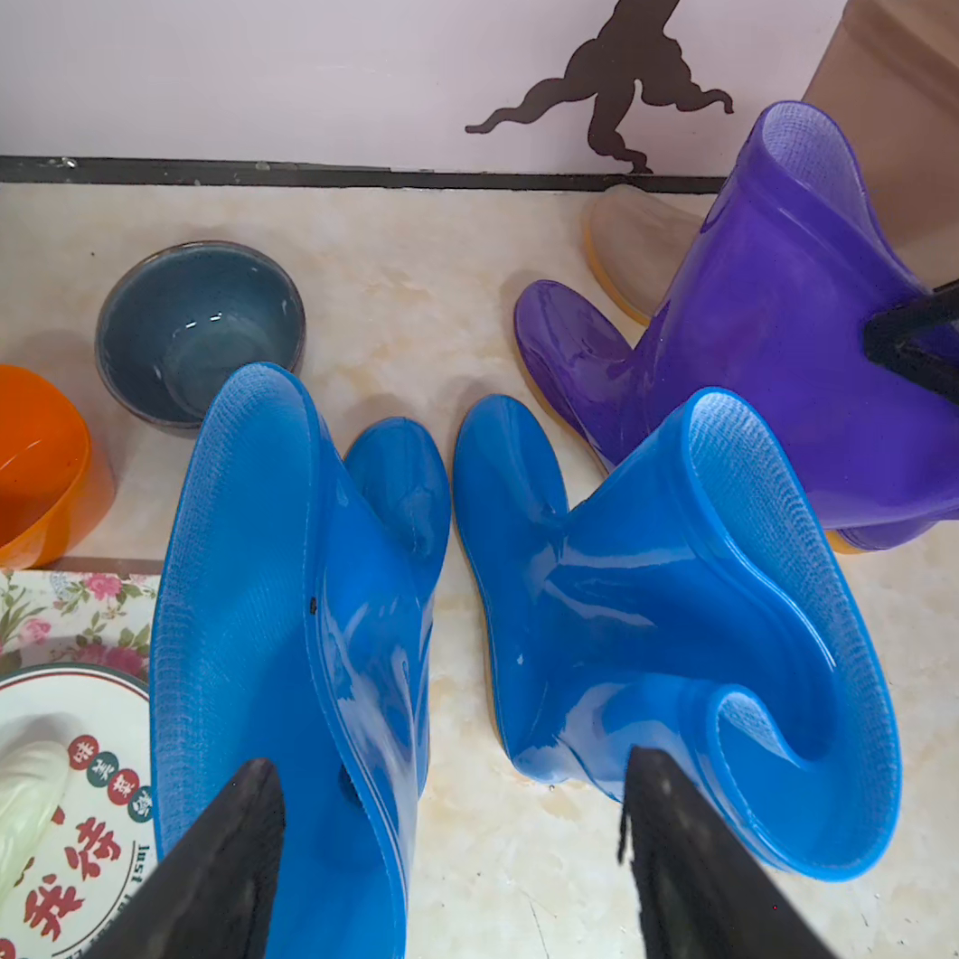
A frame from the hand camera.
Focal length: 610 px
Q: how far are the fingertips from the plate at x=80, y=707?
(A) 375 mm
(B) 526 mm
(A) 375 mm
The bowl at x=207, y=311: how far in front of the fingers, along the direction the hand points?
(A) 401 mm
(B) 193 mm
(A) 401 mm
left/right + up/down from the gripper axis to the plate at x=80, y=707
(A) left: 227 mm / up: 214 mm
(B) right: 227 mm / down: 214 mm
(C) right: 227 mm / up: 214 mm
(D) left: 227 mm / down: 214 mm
(D) left: 227 mm / down: 214 mm
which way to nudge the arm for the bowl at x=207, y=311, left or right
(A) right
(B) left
(B) left
